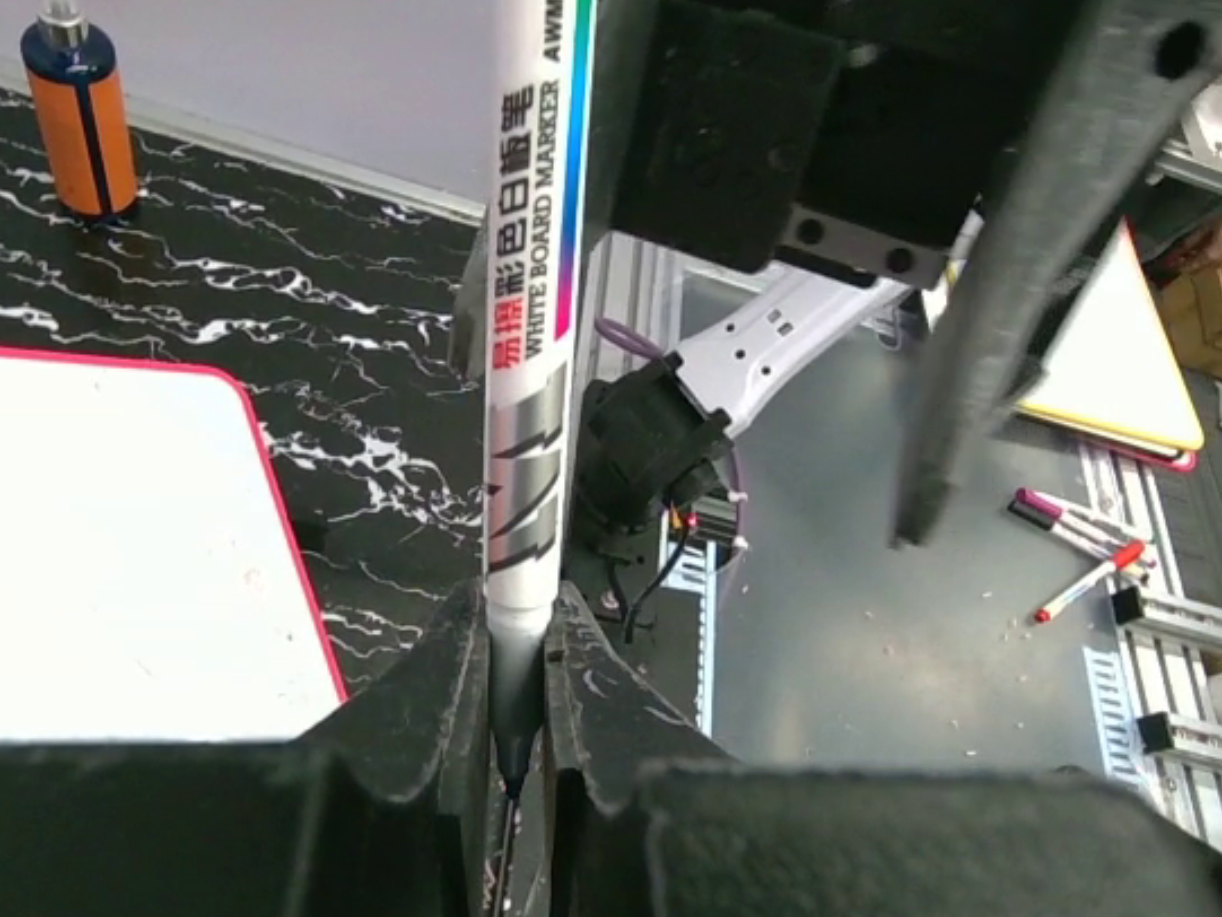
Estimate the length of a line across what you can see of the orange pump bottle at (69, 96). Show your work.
Real span ≈ 5.6 cm
Endpoints: (34, 102), (124, 88)
Span in the image = sqrt((124 - 34)^2 + (102 - 88)^2) = 91 px
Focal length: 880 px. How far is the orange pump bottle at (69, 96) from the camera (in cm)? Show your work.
Depth = focal length * real span / span in the image = 880 * 5.6 / 91 = 54.2 cm
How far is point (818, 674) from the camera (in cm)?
64.9
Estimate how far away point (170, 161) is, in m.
0.712
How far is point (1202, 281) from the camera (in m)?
2.334
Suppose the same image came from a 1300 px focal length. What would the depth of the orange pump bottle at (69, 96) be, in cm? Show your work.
Depth = focal length * real span / span in the image = 1300 * 5.6 / 91 = 80.0 cm
